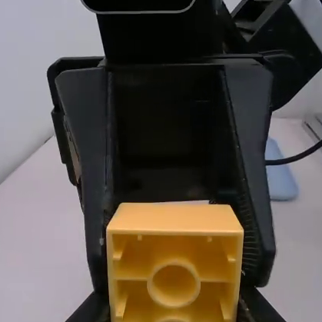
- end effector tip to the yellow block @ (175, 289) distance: 19 mm
